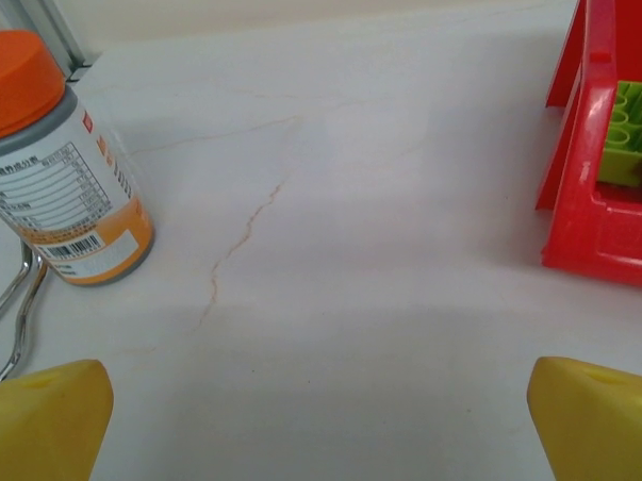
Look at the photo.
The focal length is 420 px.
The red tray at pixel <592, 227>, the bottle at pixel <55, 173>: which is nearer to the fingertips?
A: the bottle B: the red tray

B

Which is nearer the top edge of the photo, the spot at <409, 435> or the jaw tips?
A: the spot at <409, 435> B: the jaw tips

B

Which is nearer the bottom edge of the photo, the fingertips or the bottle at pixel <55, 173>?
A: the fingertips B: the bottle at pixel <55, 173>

A

